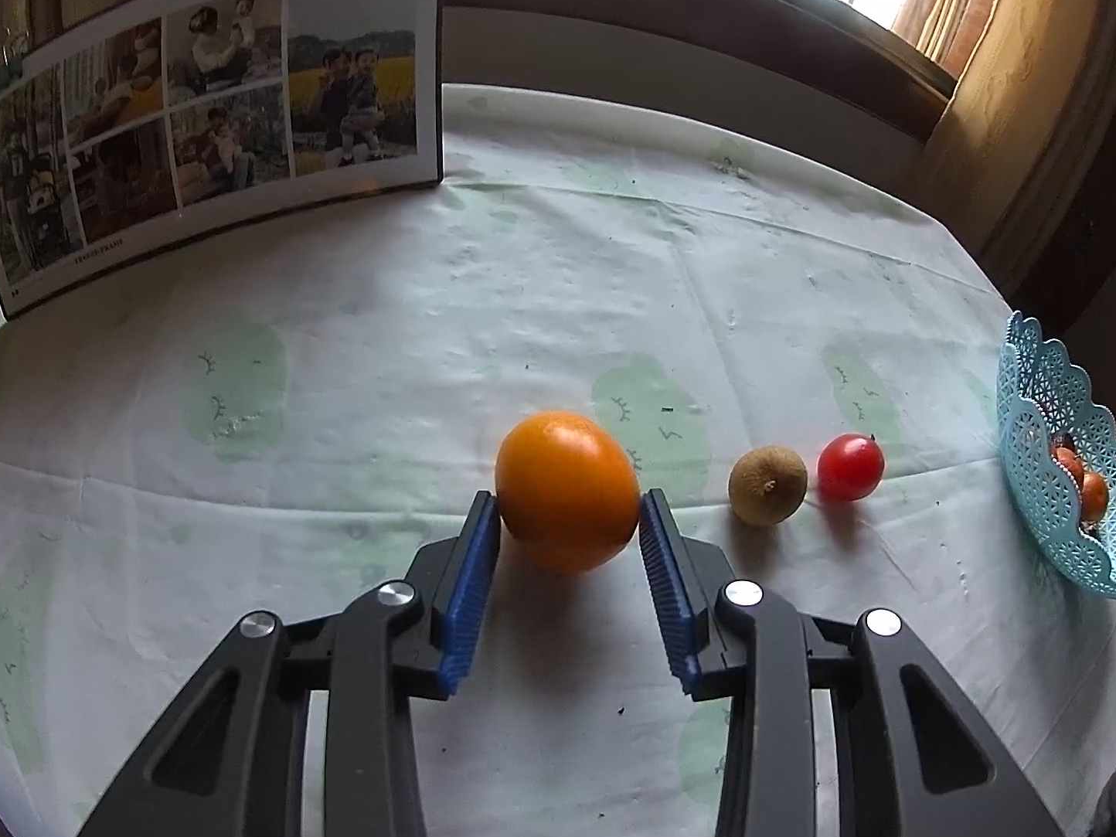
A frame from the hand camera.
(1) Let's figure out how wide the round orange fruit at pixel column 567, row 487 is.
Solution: ~3.4cm
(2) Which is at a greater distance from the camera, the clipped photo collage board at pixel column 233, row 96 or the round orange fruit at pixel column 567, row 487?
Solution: The clipped photo collage board
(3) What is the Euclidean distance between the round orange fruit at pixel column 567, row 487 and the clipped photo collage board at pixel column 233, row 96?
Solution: ~23.3cm
